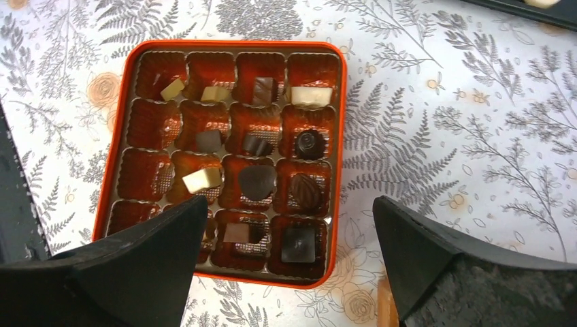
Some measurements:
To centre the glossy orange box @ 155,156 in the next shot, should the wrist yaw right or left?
Left.
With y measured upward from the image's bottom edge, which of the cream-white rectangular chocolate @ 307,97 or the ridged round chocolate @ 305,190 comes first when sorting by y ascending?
The ridged round chocolate.
